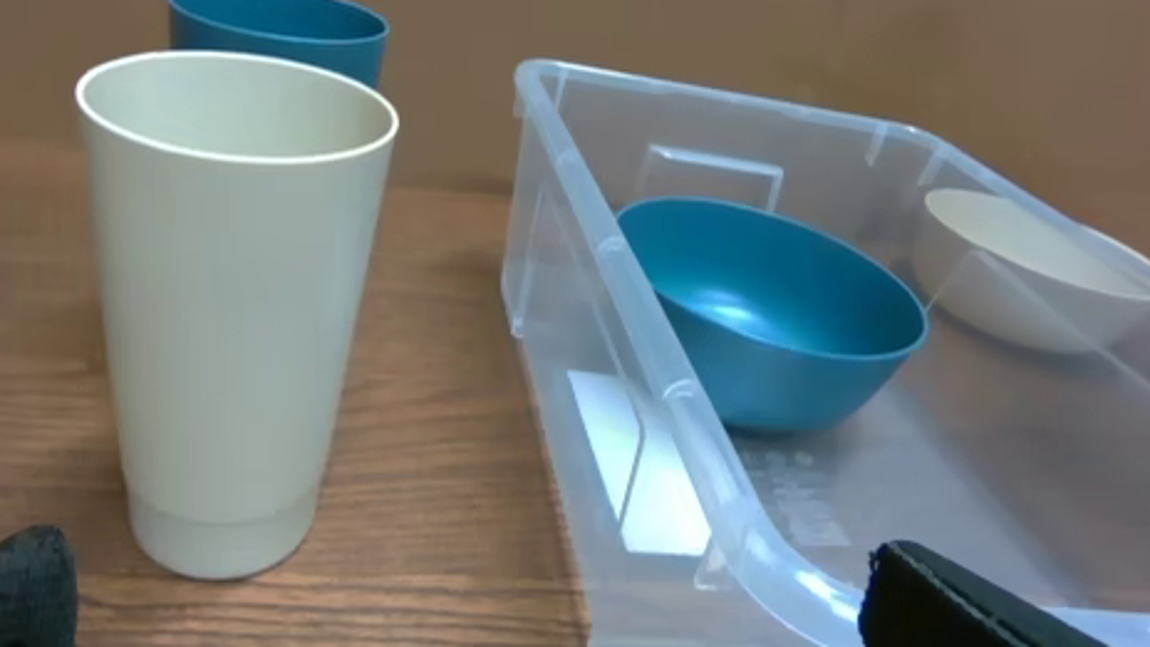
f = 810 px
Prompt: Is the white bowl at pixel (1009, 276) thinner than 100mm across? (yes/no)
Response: yes

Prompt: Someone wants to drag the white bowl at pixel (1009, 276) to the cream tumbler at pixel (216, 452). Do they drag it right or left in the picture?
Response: left

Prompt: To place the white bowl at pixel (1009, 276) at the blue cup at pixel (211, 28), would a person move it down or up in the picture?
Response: up

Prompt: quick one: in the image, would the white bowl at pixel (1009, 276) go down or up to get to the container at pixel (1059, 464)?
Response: down

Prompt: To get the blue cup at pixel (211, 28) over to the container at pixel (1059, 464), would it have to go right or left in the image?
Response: right

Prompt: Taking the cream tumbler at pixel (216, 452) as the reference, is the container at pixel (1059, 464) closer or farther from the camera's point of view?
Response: farther

